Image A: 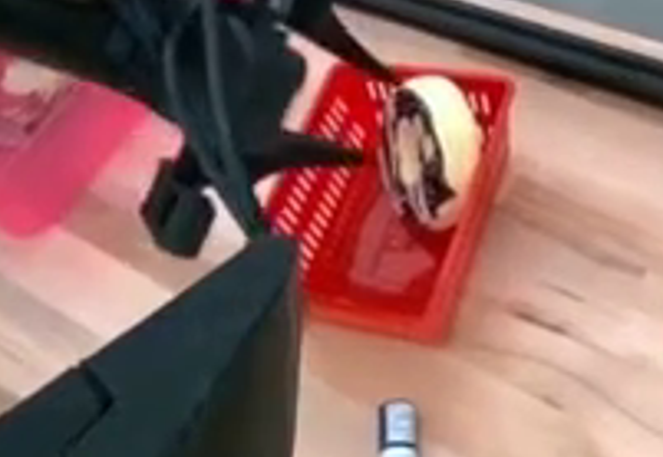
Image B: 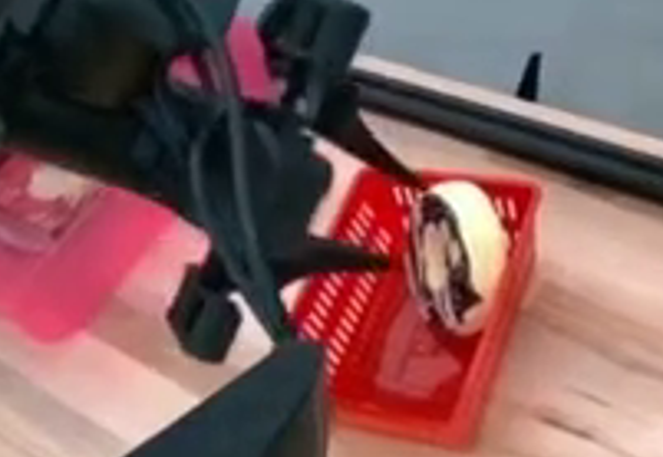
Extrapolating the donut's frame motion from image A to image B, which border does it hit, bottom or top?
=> bottom
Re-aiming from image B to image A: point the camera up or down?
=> down
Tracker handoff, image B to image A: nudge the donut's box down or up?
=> up
